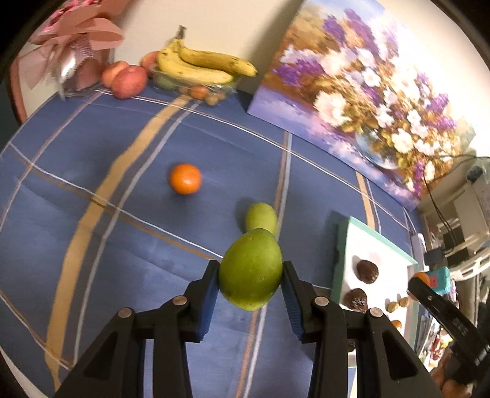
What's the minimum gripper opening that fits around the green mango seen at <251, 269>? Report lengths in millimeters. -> Roughly 36 millimeters.
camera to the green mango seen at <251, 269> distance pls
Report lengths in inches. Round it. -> The depth is 4 inches.
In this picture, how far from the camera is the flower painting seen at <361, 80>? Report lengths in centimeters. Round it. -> Roughly 25 centimeters from the viewpoint.
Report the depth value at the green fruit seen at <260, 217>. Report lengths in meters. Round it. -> About 0.21 meters from the camera.
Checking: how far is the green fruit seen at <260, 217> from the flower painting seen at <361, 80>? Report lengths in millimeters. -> approx 338 millimeters
